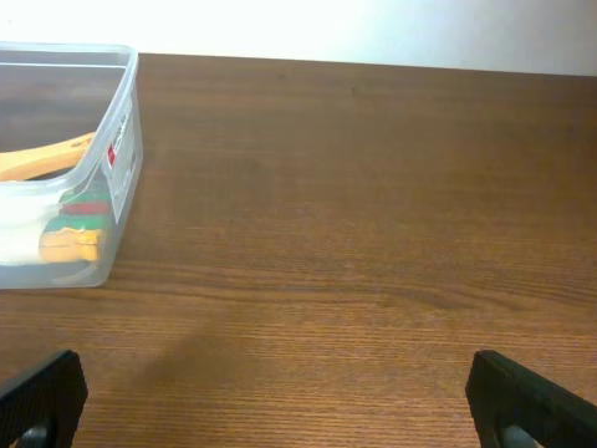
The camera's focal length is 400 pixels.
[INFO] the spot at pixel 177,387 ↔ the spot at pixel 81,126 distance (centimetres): 23.7
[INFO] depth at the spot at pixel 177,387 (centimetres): 22.4
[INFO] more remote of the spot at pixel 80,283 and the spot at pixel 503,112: spot at pixel 503,112
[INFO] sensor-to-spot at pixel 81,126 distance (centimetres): 33.1
